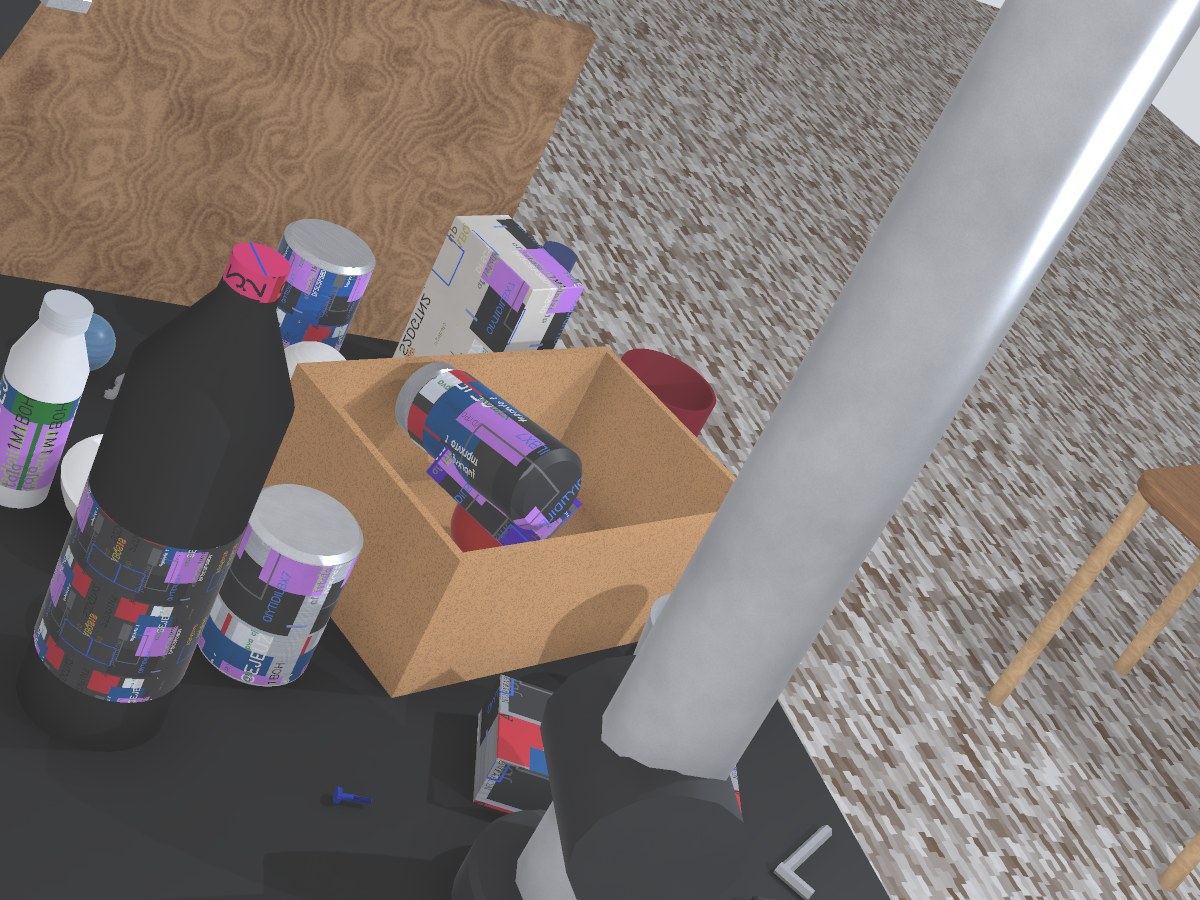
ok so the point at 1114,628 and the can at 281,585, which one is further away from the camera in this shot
the point at 1114,628
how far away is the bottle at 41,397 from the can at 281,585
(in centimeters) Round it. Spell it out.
twenty centimetres
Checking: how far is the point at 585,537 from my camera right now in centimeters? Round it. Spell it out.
one hundred seventeen centimetres
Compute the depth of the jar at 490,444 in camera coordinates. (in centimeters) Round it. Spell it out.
one hundred nineteen centimetres
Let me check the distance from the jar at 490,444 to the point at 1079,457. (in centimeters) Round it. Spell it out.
two hundred seventy-nine centimetres
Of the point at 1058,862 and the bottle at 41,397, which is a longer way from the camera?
the point at 1058,862
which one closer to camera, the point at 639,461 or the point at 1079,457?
the point at 639,461
